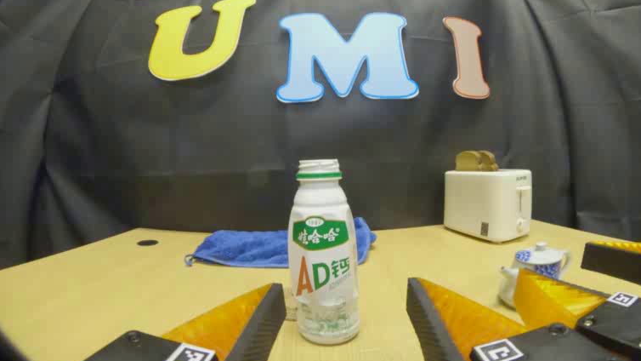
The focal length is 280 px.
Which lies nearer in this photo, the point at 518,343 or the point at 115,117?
the point at 518,343

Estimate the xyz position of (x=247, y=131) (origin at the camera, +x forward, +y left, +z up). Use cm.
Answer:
(66.0, 18.6, 13.8)

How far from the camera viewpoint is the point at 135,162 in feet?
2.164

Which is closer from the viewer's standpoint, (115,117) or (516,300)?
(516,300)

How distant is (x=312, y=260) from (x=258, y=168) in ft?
1.583

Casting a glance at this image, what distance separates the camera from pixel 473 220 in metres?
0.515

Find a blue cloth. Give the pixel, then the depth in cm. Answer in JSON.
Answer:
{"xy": [258, 248], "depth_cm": 51.6}

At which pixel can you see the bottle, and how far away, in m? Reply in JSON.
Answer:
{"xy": [324, 256], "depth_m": 0.218}

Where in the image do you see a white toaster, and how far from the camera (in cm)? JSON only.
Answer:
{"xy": [488, 203], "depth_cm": 47.2}

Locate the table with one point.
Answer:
(84,282)

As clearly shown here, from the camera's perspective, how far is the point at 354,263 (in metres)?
0.232

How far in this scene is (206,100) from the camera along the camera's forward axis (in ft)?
2.156

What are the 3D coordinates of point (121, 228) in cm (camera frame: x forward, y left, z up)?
(67.2, 62.6, -17.9)

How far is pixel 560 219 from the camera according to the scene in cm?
66.5

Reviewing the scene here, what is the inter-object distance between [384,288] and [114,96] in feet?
3.091

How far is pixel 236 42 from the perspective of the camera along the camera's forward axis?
25.65 inches

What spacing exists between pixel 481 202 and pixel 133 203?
2.962 ft

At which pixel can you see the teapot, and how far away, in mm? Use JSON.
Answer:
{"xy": [536, 263], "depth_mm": 212}

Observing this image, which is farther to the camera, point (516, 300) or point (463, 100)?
point (463, 100)

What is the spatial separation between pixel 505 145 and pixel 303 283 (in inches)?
29.82

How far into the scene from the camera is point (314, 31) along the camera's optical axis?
25.61 inches

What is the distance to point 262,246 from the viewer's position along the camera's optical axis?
52.5cm
